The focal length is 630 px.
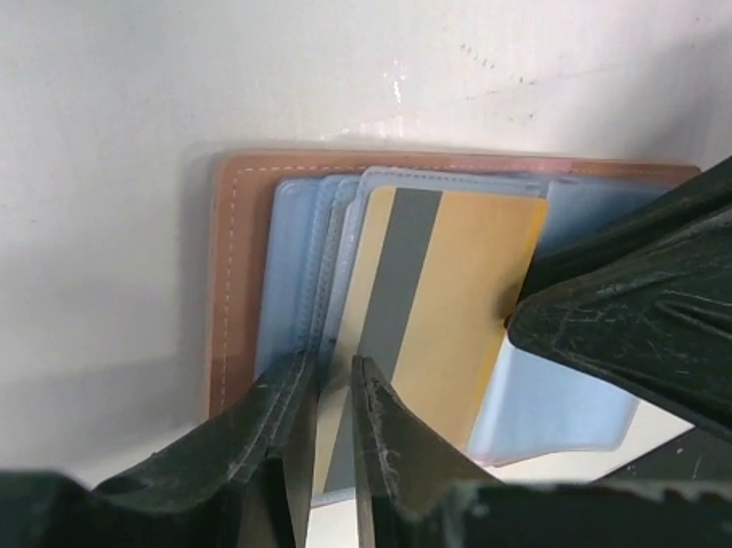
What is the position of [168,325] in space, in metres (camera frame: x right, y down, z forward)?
(-0.046, 0.012, 0.145)

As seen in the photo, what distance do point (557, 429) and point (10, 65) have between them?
199mm

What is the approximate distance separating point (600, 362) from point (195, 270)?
0.347 ft

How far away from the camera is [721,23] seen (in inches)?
7.21

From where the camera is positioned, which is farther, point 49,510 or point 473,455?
point 473,455

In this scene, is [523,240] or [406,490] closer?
[406,490]

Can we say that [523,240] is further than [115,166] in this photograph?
Yes

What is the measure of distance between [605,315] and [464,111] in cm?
6.3

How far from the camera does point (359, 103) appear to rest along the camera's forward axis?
14.3 cm

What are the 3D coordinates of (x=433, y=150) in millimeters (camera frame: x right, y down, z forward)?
(16, -31, 156)

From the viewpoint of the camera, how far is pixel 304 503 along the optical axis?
0.459 ft

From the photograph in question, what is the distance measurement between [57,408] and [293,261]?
0.06m

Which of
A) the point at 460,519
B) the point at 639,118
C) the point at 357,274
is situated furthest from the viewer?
the point at 639,118

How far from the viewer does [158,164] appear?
12.9 cm

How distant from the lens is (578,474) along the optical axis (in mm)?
252

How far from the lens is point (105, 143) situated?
0.12 metres

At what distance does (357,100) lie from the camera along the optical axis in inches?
5.59

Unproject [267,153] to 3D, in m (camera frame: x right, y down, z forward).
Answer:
(-0.021, -0.026, 0.136)

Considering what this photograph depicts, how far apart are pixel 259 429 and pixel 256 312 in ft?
0.20

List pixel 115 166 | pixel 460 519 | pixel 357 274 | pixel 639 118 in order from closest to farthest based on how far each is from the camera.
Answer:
pixel 460 519 < pixel 115 166 < pixel 357 274 < pixel 639 118

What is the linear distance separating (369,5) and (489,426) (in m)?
0.14

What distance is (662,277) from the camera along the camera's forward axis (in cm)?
15.2

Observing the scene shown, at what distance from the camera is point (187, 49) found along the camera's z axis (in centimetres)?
12.2
